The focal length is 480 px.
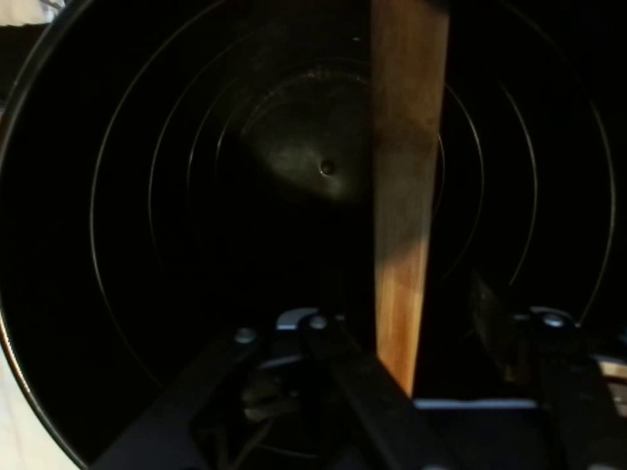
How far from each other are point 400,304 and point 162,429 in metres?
0.10

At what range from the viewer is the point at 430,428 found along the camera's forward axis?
0.08 m

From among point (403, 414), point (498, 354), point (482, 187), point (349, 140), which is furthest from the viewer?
point (349, 140)

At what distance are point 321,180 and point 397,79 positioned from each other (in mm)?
301

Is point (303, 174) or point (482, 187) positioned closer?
point (482, 187)

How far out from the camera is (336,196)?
0.44m

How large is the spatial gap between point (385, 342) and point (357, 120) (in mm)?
289

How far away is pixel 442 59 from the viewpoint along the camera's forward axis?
5.39 inches

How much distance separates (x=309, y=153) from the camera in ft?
1.41

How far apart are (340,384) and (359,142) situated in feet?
1.17

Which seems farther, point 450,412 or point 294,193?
point 294,193

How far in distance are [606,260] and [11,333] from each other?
10.28 inches

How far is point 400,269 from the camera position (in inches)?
6.26

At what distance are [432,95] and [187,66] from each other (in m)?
0.13

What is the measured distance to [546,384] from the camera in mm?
92

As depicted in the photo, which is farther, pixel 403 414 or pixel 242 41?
pixel 242 41

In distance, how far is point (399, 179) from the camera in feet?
0.49

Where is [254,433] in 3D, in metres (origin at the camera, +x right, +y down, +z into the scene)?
(-0.015, 0.049, 0.119)

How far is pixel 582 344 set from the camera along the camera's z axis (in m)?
0.11

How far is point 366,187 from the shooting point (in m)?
0.44

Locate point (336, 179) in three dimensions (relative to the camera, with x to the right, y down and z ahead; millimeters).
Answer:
(22, -51, 439)

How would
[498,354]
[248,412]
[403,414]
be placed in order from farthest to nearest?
[498,354] → [248,412] → [403,414]

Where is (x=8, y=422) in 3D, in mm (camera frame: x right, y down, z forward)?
(-298, 183, 473)
